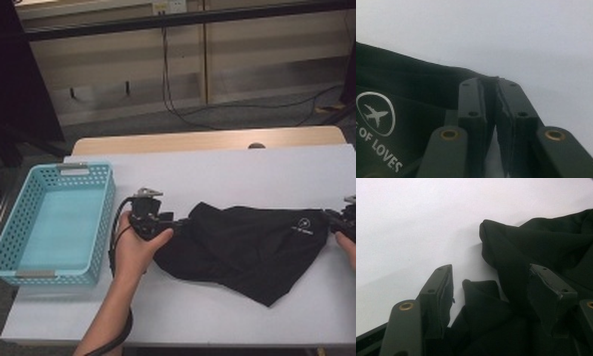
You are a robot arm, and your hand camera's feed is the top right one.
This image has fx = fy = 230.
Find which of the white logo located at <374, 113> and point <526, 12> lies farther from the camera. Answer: Point <526, 12>, it's more distant.
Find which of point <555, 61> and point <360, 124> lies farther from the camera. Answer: Point <555, 61>, it's more distant.
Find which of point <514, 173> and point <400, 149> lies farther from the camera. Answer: Point <400, 149>, it's more distant.
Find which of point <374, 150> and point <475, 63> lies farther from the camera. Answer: Point <475, 63>, it's more distant.
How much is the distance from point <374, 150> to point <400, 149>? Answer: The distance is about 1.1cm.
